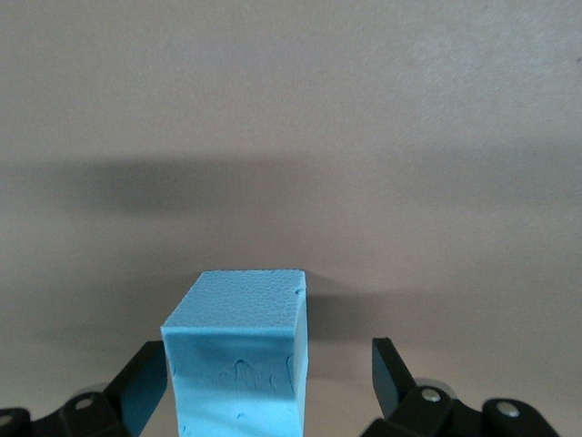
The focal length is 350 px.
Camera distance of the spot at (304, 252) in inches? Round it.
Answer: about 7 inches
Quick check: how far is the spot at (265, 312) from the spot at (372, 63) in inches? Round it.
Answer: about 5 inches
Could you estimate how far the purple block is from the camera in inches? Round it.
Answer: not in view
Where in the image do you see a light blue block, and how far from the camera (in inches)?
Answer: (238, 355), 5 inches
